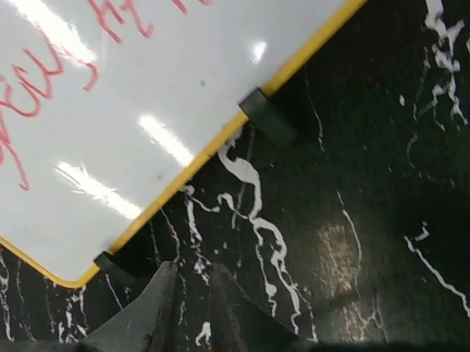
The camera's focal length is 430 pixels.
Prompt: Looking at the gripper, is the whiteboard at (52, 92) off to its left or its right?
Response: Left.

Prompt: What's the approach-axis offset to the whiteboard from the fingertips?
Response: Around 12.5 cm.

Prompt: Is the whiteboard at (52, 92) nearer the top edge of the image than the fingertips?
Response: Yes.

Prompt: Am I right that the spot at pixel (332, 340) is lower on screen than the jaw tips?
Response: Yes.

